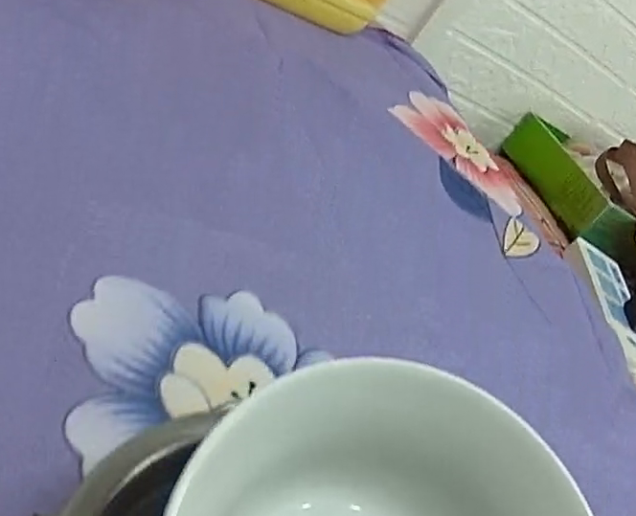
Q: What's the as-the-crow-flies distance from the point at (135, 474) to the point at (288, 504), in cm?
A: roughly 3.7 centimeters
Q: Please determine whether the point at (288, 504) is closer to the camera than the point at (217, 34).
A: yes
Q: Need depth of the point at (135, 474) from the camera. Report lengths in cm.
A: Estimated at 15.7 centimeters.
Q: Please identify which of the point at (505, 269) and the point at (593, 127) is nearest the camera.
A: The point at (505, 269) is closest.
